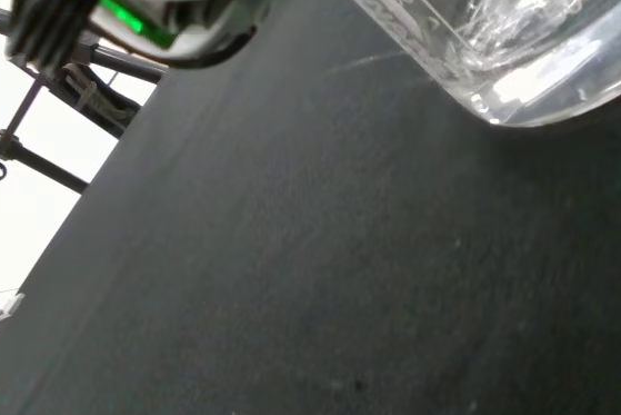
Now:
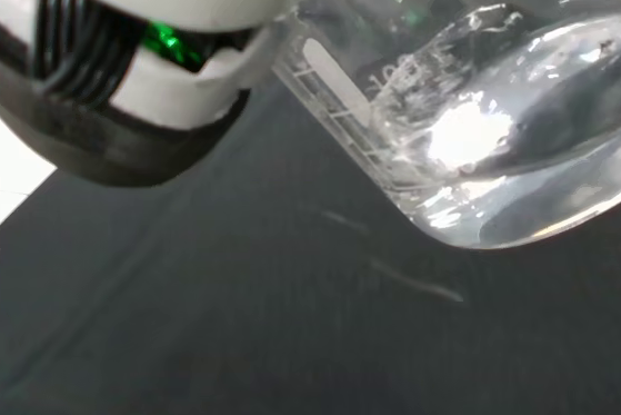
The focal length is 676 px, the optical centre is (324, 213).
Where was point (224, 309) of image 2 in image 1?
[226, 244]
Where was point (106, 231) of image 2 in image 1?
[113, 227]
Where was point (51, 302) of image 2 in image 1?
[57, 325]
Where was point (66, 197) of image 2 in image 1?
[84, 215]
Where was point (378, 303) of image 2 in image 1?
[434, 124]
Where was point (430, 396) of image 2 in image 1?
[570, 211]
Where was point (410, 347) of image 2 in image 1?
[506, 154]
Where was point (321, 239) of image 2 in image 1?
[340, 98]
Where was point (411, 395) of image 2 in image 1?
[529, 227]
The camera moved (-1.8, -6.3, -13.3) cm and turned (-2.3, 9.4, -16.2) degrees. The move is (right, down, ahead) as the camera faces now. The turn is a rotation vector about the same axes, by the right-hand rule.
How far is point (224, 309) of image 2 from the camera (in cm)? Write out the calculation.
In image 1: (226, 244)
Lens distortion: small
Corrected for the turn = (226, 244) rotated by (2.3, -9.4, 16.2) degrees = (109, 172)
Shift in y = 172 − 309 = -137 px
Pixels from centre = 172 − 213 = -41 px
Depth = (focal length × move down − pixels from centre × move ahead) / shift = (676 × (-6.3) − (-41) × (-13.3)) / (-137) = (-4258.8 − 545.3) / (-137) = -4804.1 / (-137) = 35.1 cm
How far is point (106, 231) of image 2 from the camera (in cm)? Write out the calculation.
In image 1: (113, 227)
Lens distortion: small
Corrected for the turn = (113, 227) rotated by (2.3, -9.4, 16.2) degrees = (-7, 120)
Shift in x = -7 − 106 = -113 px
Pixels from centre = -7 − 324 = -331 px
Depth = (focal length × move right − pixels from centre × move ahead) / shift = (676 × (-1.8) − (-331) × (-13.3)) / (-113) = (-1216.8 − 4402.3) / (-113) = -5619.1 / (-113) = 49.7 cm
